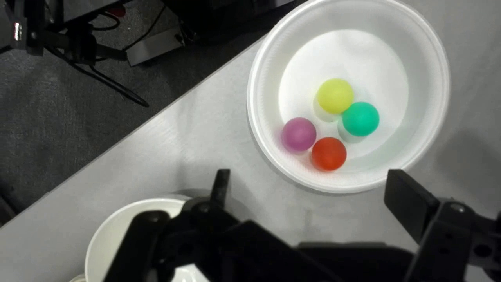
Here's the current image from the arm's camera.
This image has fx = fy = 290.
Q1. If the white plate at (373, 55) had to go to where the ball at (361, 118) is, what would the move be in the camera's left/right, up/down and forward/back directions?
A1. Left by 0.022 m, down by 0.075 m, back by 0.020 m.

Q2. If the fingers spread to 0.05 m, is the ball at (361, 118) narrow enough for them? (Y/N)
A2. Y.

